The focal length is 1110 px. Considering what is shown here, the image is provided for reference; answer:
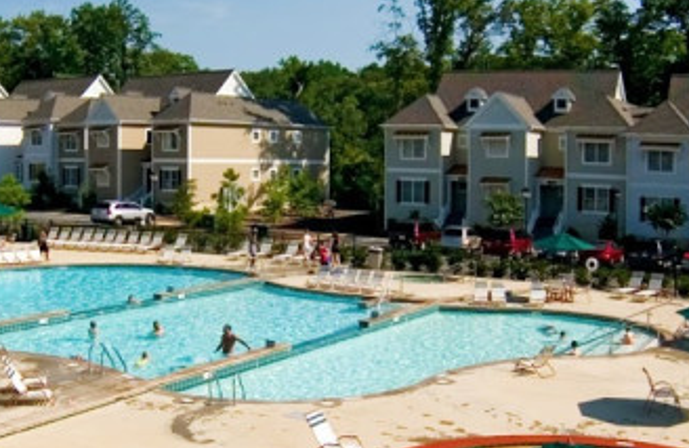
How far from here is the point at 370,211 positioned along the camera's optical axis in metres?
72.7

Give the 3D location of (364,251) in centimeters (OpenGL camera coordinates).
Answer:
(81, -119, -4752)

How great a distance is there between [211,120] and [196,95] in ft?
6.76

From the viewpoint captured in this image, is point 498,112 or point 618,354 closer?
point 618,354

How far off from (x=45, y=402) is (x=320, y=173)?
5372 centimetres

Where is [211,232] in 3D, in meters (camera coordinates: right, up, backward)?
(-6.27, -0.41, -51.61)

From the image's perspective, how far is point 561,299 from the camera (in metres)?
38.6

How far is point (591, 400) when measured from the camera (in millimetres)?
24693

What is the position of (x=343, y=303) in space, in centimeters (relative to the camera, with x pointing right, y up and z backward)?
(-7, -281, -3877)

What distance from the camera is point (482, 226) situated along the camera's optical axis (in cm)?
5848

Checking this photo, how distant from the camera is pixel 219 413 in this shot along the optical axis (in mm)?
22188

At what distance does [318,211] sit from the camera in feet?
239

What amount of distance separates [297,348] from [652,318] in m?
12.2

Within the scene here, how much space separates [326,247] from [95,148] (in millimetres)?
29244

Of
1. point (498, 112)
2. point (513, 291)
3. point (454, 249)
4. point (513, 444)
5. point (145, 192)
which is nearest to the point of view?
point (513, 444)

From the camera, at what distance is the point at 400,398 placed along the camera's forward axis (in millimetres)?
24312

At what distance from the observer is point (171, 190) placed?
67.2 meters

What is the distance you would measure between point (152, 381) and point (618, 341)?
1464cm

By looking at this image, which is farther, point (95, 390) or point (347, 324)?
point (347, 324)

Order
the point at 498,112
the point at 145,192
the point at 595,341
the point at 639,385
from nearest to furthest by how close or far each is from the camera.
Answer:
the point at 639,385 → the point at 595,341 → the point at 498,112 → the point at 145,192

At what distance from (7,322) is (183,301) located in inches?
328

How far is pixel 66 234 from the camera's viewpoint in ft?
176

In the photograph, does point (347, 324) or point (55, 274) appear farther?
point (55, 274)
